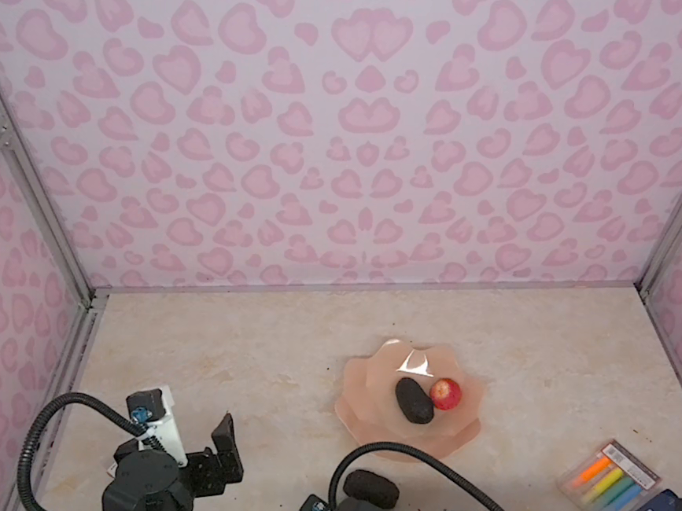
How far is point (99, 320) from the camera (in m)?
1.203
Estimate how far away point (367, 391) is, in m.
1.048
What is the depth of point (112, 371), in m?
1.123
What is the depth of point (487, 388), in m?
1.071
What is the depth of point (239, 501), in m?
0.936
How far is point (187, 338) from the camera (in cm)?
115.8
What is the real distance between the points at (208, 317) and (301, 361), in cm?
22.5
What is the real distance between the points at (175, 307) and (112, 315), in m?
0.128
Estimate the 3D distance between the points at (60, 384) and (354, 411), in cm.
58.6
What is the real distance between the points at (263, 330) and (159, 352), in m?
0.205
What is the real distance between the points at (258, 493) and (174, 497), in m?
0.422
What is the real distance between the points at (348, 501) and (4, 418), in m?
0.681
